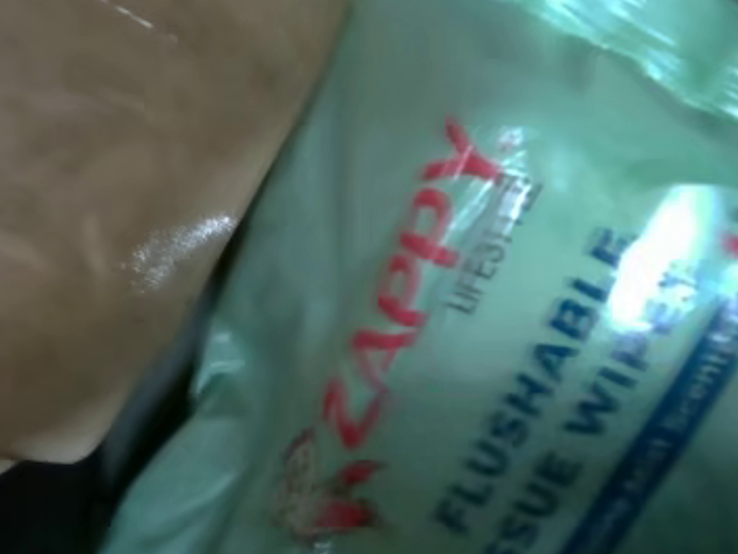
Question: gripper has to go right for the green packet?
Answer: Yes.

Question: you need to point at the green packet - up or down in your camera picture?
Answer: up

